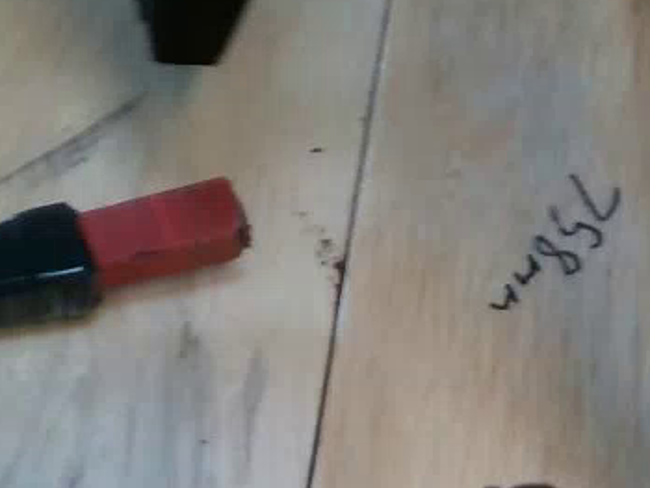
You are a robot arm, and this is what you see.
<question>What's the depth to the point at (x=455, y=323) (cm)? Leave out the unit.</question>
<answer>35.3</answer>
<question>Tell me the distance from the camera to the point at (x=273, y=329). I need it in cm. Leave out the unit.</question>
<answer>34.1</answer>
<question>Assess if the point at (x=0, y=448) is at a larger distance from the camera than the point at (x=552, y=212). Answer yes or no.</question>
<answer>no</answer>
